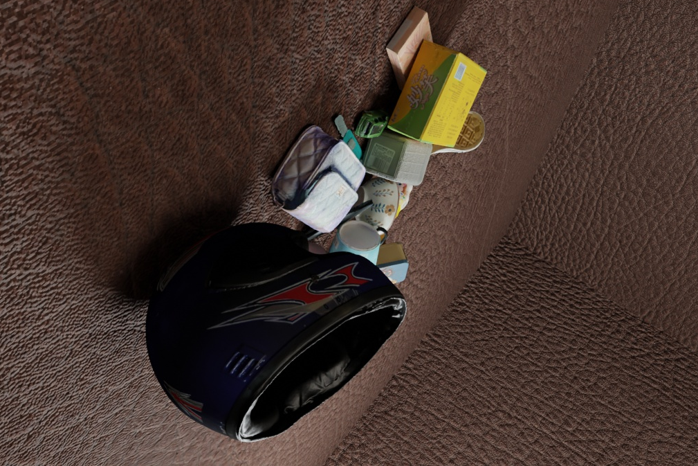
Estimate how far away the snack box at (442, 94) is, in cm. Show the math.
Endpoints: (457, 51), (419, 141)
Actual size ≈ 17.2 cm
Apparent size = √((457 - 419)² + (141 - 51)²) = 98 px
Focal length ≈ 630 px
Depth = focal length · actual size / apparent size = 630 · 17.2 / 98 = 110.6 cm
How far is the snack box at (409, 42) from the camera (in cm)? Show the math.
Endpoints: (414, 6), (400, 89)
Actual size ≈ 14.0 cm
Apparent size = √((414 - 400)² + (89 - 6)²) = 84 px
Depth = focal length · actual size / apparent size = 630 · 14.0 / 84 = 105.0 cm
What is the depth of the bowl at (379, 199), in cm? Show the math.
Endpoints: (377, 177), (377, 229)
Actual size ≈ 10.0 cm
Apparent size = 229 - 177 = 52 px
Depth = focal length · actual size / apparent size = 630 · 10.0 / 52 = 121.2 cm
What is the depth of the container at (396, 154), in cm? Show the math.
Endpoints: (365, 147), (426, 168)
Actual size ≈ 11.9 cm
Apparent size = √((426 - 365)² + (168 - 147)²) = 65 px
Depth = focal length · actual size / apparent size = 630 · 11.9 / 65 = 115.3 cm
